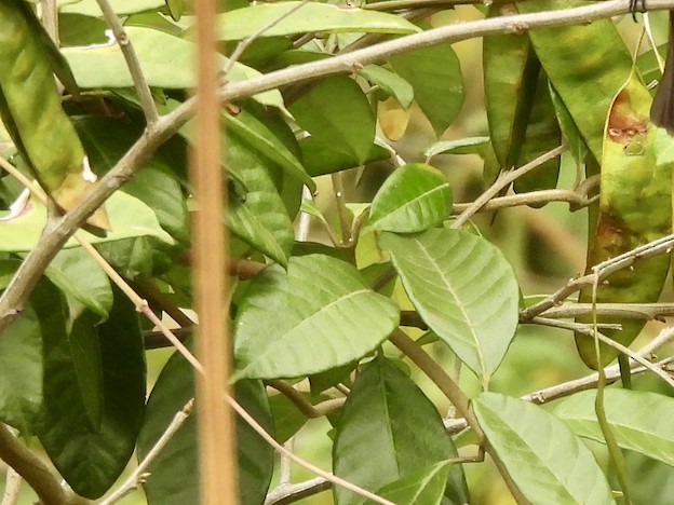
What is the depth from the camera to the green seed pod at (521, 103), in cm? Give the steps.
Edge pixels: (508, 33), (533, 191)
Actual span across the line of sight ≈ 4.7 cm
Apparent span = √((533 − 508)² + (191 − 33)²) = 160 px
Focal length ≈ 15040 px
Depth = focal length × actual span / apparent span = 15040 × 4.7 / 160 = 441.8 cm
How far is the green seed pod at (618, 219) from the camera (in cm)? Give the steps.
Edge pixels: (633, 72), (594, 368)
Actual span across the line of sight ≈ 8.7 cm
Apparent span = √((633 − 594)² + (368 − 72)²) = 299 px
Depth = focal length × actual span / apparent span = 15040 × 8.7 / 299 = 437.6 cm
